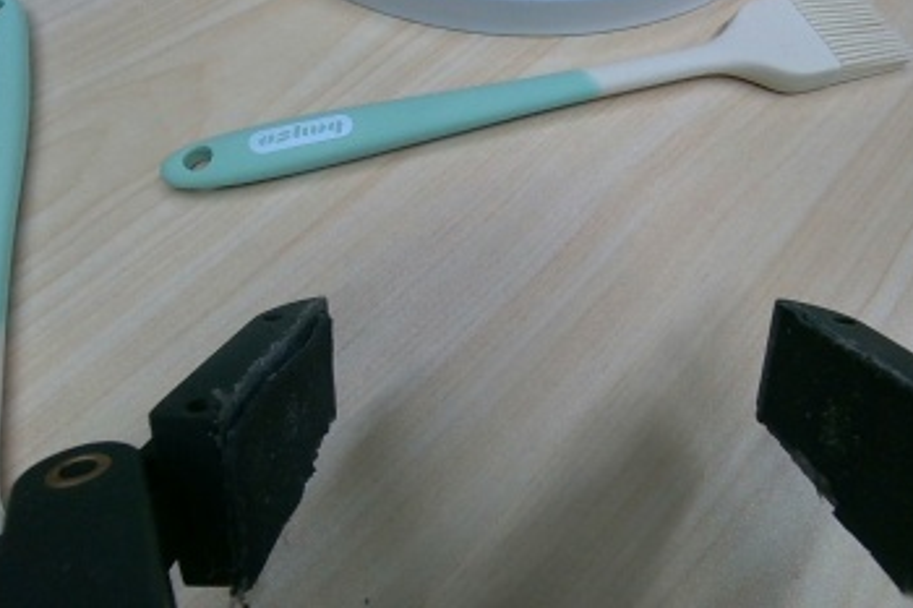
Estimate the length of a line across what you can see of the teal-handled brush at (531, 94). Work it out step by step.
Actual span ≈ 20.2 cm
Opposite edges: (161, 169), (885, 24)
Apparent span = √((885 − 161)² + (169 − 24)²) = 738 px
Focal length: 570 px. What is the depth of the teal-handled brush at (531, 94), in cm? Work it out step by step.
Distance from the camera = focal length × actual span / apparent span = 570 × 20.2 / 738 = 15.6 cm
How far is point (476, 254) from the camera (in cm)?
13.1
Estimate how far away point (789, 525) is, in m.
0.109
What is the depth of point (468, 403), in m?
0.117
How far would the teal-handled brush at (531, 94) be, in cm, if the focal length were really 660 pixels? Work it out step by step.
Distance from the camera = focal length × actual span / apparent span = 660 × 20.2 / 738 = 18.1 cm
